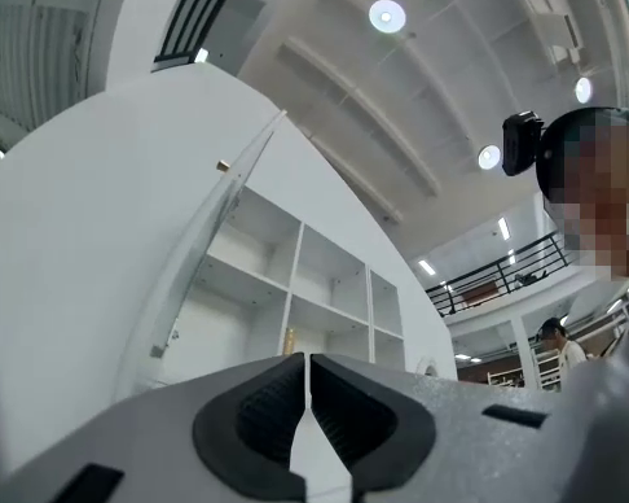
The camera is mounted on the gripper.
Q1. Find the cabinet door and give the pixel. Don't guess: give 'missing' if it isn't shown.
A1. x=184, y=261

